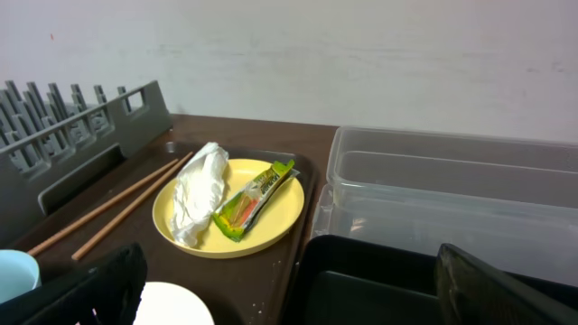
1. Compute the distance along the gripper's forward axis from the finger tips to the grey dish rack at pixel 65,140. Give it in cm.
Close to 29.5 centimeters.
2. By how much, and which way, is the grey dish rack at pixel 65,140 off to the side of the gripper (cm)?
Just about 30.1 centimeters to the left.
3. Find the depth of the yellow plate at pixel 280,213. Give it in cm.
The depth is 36.7 centimeters.
4. For the yellow plate at pixel 280,213, what's the left/right correction for the gripper (cm)?
Roughly 0.9 centimeters to the left for the yellow plate at pixel 280,213.
